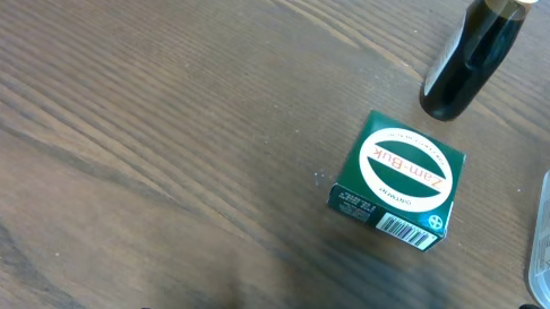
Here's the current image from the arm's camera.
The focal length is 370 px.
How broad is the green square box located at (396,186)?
around 6.3 centimetres
